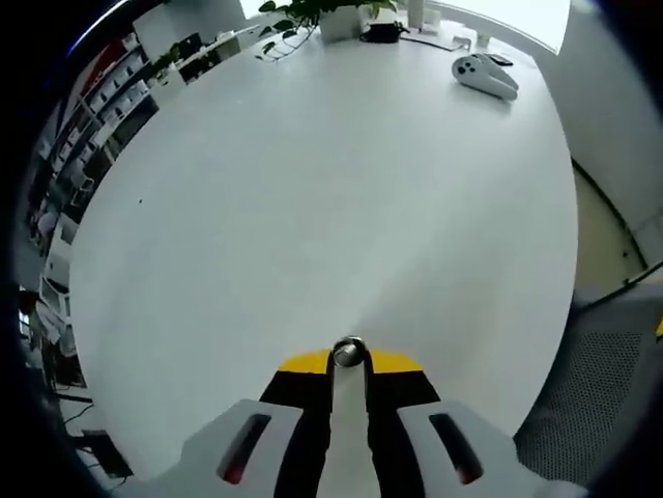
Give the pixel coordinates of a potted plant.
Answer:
(320, 16)

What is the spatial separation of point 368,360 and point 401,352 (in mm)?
68

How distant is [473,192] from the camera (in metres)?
0.19

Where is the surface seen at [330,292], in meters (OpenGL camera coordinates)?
(-0.011, -0.029, -0.168)

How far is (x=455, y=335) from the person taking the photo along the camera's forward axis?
5.69 inches

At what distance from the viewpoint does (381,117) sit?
0.24 meters

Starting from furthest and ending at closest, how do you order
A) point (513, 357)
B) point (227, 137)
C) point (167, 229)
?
1. point (227, 137)
2. point (167, 229)
3. point (513, 357)

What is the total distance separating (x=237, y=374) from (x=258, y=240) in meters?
0.12

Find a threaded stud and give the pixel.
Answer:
(349, 353)

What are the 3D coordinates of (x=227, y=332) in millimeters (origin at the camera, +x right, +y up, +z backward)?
(-103, -69, -163)

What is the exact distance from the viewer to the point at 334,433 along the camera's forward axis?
0.13 metres

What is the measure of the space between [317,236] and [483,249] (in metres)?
0.15

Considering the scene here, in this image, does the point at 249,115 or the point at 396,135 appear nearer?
the point at 396,135

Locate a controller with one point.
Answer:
(485,75)

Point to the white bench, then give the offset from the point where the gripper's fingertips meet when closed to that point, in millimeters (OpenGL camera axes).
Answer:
(312,208), offset (-28, 93, -73)

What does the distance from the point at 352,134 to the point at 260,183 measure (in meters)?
0.12

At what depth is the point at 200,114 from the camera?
0.33 metres

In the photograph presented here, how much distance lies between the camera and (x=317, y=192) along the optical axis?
20.3 cm

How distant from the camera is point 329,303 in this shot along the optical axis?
0.17 meters

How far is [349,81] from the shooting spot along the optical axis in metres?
0.29

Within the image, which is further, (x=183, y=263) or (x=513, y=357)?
(x=183, y=263)
